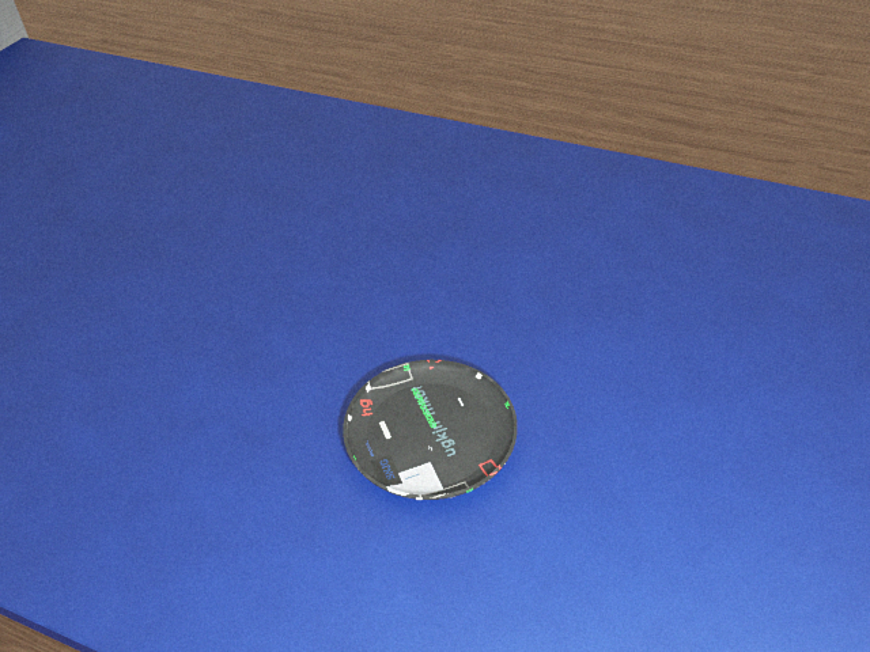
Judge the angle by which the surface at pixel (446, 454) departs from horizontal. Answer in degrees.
0 degrees
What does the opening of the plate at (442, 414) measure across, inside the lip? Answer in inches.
7 in
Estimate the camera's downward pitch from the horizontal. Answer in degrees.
45 degrees
